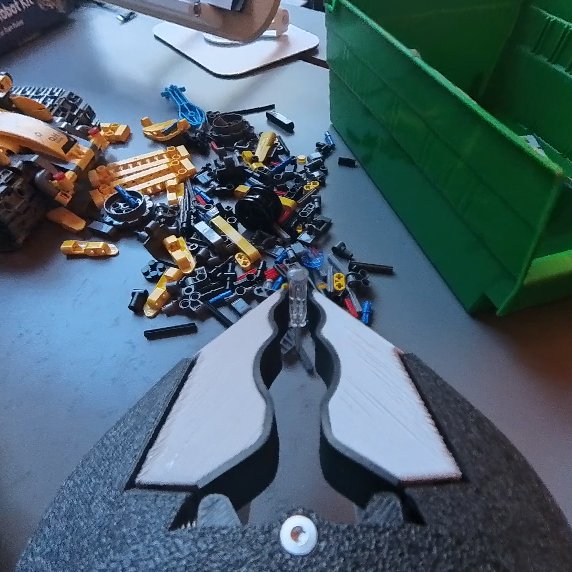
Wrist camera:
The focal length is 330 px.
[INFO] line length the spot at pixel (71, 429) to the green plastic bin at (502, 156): 25.2 centimeters
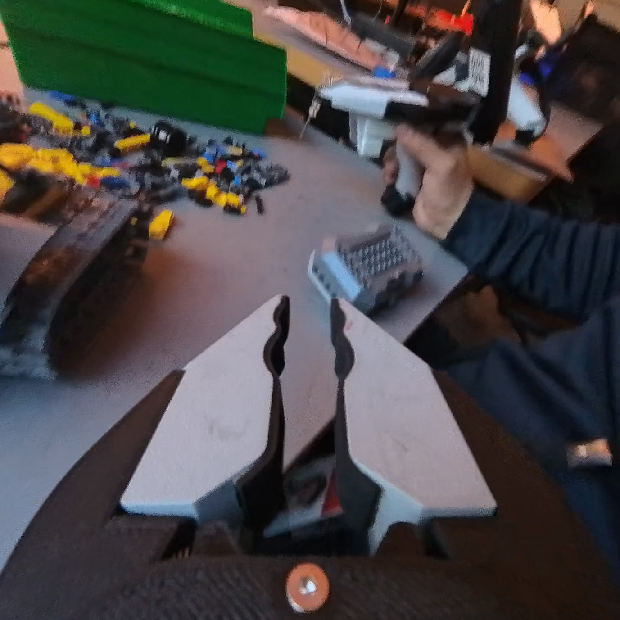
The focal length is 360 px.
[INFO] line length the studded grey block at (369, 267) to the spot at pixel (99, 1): 37.0 centimeters
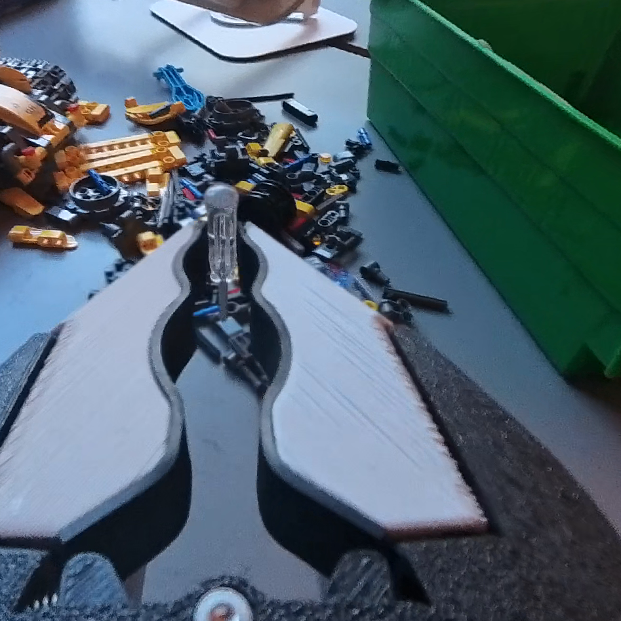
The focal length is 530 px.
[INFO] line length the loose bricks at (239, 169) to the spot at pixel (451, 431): 29.1 centimeters
